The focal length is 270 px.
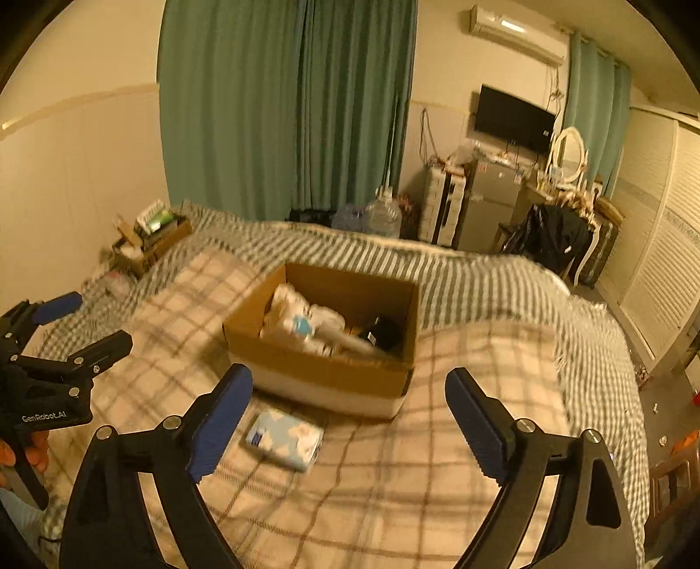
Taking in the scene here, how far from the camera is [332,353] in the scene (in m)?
0.37

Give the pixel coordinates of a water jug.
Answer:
(385, 217)

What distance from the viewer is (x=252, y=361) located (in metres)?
0.29

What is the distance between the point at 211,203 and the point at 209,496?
4.227ft

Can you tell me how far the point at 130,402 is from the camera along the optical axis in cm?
21.6

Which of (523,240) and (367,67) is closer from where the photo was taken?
(523,240)

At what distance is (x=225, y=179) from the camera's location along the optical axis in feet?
4.00

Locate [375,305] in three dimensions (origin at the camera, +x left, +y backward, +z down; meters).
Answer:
(-0.040, -0.427, 0.019)

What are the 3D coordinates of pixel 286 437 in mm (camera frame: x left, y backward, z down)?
(66, -250, 151)

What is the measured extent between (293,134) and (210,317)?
215.6 centimetres

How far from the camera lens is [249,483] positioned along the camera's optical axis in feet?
0.71

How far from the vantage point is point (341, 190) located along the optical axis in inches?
91.17

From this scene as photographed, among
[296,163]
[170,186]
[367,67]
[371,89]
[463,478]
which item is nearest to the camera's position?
[463,478]

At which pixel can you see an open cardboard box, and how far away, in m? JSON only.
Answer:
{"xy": [324, 372], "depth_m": 0.267}

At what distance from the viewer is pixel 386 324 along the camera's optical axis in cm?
40.4

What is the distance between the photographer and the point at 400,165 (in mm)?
2098

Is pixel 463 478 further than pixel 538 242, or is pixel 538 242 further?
pixel 538 242

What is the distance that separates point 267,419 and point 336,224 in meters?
1.88

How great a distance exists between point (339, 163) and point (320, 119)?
0.45m

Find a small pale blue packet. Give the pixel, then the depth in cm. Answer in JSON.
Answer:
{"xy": [285, 438], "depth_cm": 24.9}
